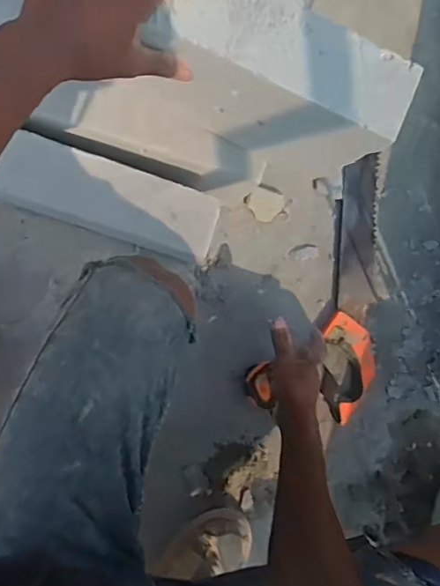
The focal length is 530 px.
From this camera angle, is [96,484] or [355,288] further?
[355,288]

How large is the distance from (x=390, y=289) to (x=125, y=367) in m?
0.589

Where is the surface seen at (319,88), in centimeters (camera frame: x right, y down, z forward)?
(8.6, -17.6, 44.8)

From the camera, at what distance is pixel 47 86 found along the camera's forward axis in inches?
15.58

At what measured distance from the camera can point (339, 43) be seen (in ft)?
1.443

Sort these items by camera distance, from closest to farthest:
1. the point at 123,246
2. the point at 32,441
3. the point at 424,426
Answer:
the point at 32,441, the point at 123,246, the point at 424,426

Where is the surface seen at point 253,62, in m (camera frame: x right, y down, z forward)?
(0.028, -0.195, 0.438)

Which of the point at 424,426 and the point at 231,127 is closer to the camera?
the point at 231,127

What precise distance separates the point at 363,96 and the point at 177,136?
0.253 meters

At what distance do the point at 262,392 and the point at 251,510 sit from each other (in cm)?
19.1

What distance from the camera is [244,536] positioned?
2.662 ft

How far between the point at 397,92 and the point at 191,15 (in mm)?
188

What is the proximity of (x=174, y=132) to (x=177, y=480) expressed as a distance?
1.735 ft

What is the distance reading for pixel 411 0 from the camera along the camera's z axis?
3.092 ft

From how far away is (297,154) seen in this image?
0.845 meters

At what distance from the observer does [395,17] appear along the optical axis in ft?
3.079

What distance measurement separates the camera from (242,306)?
34.14 inches

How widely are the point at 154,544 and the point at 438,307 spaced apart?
1.986ft

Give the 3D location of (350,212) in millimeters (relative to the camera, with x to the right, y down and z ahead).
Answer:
(218, -134, 877)

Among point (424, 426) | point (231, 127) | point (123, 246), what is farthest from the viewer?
point (424, 426)

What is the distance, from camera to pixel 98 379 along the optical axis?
18.27 inches

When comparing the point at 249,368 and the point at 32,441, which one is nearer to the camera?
the point at 32,441

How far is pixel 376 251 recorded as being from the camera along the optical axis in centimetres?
89.6
